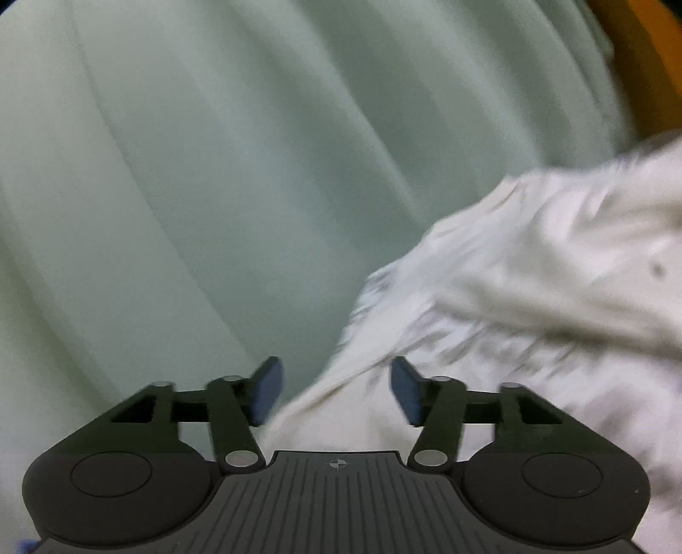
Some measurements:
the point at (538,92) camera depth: 0.376 m
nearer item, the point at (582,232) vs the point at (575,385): the point at (575,385)
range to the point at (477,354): 0.273 m
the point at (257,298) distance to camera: 0.586 m
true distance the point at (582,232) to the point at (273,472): 0.312 m
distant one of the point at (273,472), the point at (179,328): the point at (179,328)
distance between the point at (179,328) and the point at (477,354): 0.505 m
